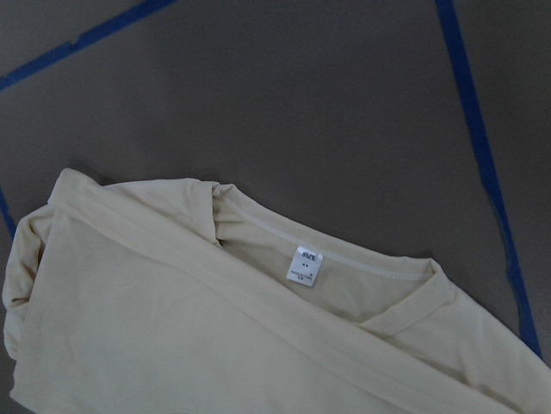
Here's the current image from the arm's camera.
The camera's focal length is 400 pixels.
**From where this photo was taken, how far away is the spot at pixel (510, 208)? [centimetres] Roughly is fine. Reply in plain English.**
26 centimeters from the camera.

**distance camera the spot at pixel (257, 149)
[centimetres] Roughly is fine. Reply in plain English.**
The spot at pixel (257, 149) sits about 29 centimeters away.

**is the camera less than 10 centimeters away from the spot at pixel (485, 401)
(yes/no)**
no

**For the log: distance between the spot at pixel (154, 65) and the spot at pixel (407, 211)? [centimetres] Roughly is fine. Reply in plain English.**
approx 21 centimeters

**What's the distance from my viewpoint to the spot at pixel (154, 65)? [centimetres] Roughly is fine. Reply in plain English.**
Approximately 30 centimeters.

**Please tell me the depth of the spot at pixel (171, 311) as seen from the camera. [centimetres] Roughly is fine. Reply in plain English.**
Its depth is about 33 centimeters.

